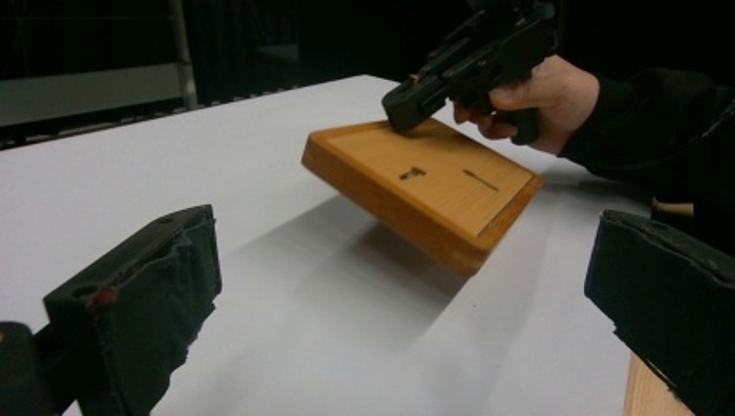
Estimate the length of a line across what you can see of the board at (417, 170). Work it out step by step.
Real size ≈ 11.7 cm
Endpoints: (350, 125), (506, 231)
Size in the image = √((506 - 350)² + (231 - 125)²) = 189 px
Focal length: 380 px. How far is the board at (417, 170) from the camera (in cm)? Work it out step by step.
Depth = focal length × real size / size in the image = 380 × 11.7 / 189 = 23.5 cm
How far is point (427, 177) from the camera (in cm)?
22.2
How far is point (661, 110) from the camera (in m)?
0.297
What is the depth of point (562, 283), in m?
0.243
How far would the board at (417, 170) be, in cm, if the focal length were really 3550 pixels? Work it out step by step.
Depth = focal length × real size / size in the image = 3550 × 11.7 / 189 = 219.8 cm
